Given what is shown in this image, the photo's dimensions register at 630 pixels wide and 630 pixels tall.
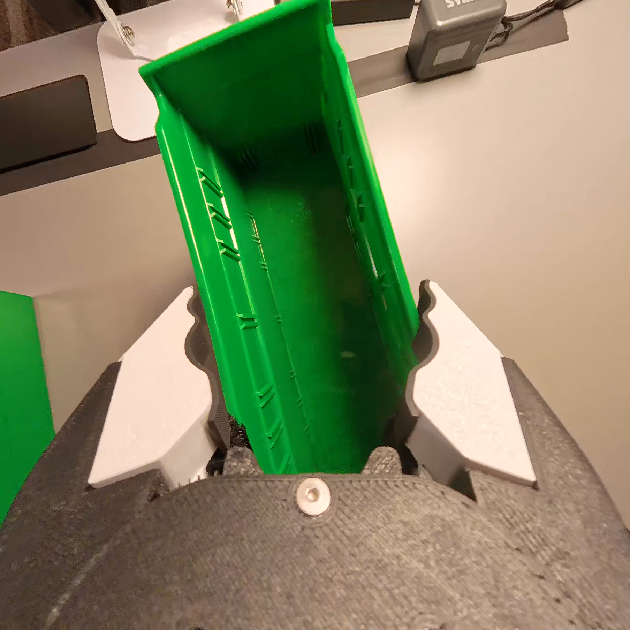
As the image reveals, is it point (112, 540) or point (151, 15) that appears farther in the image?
point (151, 15)

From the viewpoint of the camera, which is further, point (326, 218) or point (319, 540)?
point (326, 218)

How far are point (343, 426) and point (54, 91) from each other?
0.528 metres

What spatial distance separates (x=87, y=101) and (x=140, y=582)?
503 millimetres

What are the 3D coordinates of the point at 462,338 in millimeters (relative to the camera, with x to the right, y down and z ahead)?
(48, 7, 92)

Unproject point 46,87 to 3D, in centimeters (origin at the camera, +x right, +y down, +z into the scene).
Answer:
(-34.2, -29.1, 34.5)

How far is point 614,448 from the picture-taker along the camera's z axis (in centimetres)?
29.2

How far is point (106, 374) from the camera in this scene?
0.262 feet

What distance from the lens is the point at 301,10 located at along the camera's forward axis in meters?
0.133

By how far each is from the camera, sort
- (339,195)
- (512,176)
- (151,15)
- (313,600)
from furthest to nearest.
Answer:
1. (151,15)
2. (512,176)
3. (339,195)
4. (313,600)

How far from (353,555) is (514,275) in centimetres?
34.4

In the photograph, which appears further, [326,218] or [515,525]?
[326,218]

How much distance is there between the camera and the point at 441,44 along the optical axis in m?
0.278

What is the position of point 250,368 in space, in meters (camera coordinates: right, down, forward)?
(-0.037, 0.030, 0.161)

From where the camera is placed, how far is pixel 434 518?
49 mm

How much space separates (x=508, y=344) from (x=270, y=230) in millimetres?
273

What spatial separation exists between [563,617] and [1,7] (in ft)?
8.461

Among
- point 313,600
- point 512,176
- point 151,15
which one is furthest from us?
point 151,15

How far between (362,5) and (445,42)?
11.3 cm

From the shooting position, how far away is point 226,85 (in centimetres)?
15.9

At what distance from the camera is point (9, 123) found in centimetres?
34.6

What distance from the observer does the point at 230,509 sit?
5.0 cm

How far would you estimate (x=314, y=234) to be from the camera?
8.80 inches
